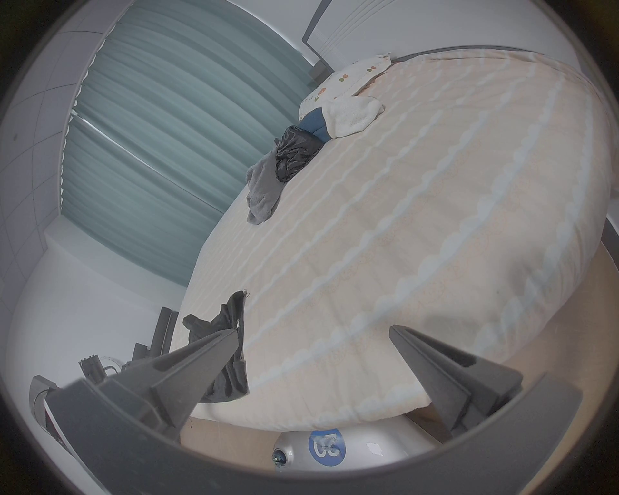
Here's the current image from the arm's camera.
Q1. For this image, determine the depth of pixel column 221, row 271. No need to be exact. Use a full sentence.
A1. From the viewpoint of this photo, pixel column 221, row 271 is 23 in away.

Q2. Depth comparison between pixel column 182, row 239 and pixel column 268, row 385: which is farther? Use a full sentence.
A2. Seen from the camera, of pixel column 182, row 239 and pixel column 268, row 385 the further one is pixel column 182, row 239.

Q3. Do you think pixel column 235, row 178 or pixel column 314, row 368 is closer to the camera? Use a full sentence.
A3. From the camera's viewpoint, the closer of pixel column 235, row 178 and pixel column 314, row 368 is pixel column 314, row 368.

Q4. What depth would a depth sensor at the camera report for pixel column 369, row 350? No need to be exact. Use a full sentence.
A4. From the viewpoint of this photo, pixel column 369, row 350 is 5 in away.

